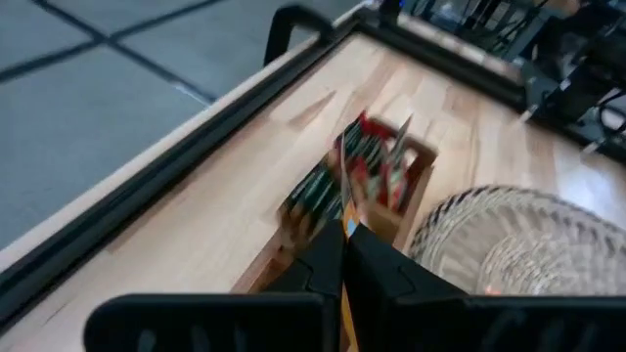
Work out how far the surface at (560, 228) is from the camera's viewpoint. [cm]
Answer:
Around 35.8 centimeters
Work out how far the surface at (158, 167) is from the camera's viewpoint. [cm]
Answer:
Around 24.1 centimeters
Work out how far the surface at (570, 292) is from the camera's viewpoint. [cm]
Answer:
Around 29.9 centimeters
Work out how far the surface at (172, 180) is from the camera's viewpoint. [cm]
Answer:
Around 25.0 centimeters
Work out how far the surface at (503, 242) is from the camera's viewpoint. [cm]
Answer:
Around 31.8 centimeters
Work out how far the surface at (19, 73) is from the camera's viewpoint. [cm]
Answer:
Around 123.7 centimeters
